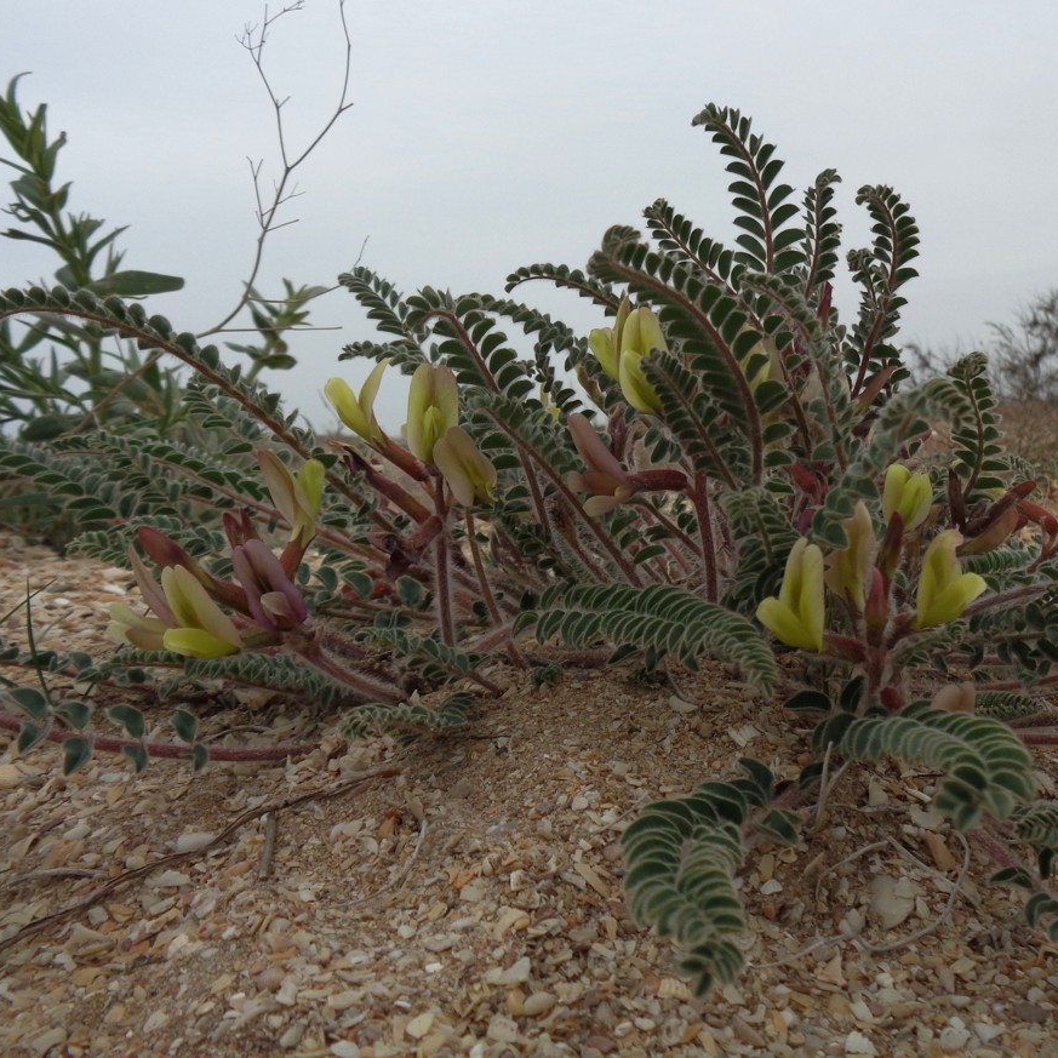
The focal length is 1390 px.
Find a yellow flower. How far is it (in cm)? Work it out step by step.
Position in the image: (798, 600)
Opposite edges: (793, 646), (806, 541)
Size in the image = sqrt((806 - 793)**2 + (646 - 541)**2) = 106 px
Physical size ~ 2.1 cm
Depth = focal length * physical size / size in the image = 1390 * 2.1 / 106 = 27.5 cm
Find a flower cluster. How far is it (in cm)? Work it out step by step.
Position in the image: (873, 578)
Opposite edges: (777, 638), (958, 531)
Size in the image = sqrt((958 - 777)**2 + (638 - 531)**2) = 210 px
Physical size ~ 4.3 cm
Depth = focal length * physical size / size in the image = 1390 * 4.3 / 210 = 28.5 cm
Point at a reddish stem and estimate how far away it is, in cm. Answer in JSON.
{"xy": [160, 744], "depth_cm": 35.1}
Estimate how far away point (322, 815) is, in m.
0.34
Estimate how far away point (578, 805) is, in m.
0.32
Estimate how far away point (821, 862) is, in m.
0.32
